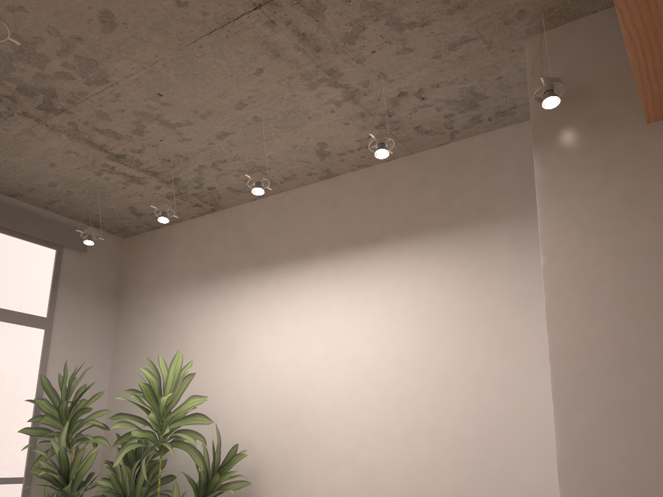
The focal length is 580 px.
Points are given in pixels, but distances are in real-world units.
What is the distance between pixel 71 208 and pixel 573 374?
4.16 metres

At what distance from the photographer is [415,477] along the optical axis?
326cm

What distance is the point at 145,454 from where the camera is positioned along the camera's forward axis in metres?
4.03

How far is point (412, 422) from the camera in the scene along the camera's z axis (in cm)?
337

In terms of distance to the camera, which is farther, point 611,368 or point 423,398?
point 423,398

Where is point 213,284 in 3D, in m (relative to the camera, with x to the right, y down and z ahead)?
(-0.95, 0.29, 4.68)

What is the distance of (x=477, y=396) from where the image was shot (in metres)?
3.20

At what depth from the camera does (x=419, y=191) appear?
151 inches

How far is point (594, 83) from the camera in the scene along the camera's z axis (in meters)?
2.63

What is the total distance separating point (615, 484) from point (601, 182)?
1216 mm

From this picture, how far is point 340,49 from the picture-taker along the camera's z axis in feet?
9.77

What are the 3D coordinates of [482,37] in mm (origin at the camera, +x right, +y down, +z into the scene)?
(719, -998, 2888)

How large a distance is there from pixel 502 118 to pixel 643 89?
132 centimetres

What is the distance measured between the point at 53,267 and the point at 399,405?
3194 millimetres

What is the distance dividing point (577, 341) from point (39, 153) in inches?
141

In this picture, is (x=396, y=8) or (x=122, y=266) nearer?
(x=396, y=8)

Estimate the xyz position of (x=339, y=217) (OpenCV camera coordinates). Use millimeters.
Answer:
(56, -215, 4142)

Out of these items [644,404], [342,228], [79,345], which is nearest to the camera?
[644,404]

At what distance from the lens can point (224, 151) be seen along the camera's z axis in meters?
3.95

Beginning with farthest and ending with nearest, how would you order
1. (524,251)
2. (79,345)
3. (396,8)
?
(79,345) > (524,251) > (396,8)

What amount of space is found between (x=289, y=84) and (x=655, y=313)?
2124 mm

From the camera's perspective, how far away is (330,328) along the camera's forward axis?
390 cm

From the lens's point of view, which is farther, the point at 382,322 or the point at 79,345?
the point at 79,345
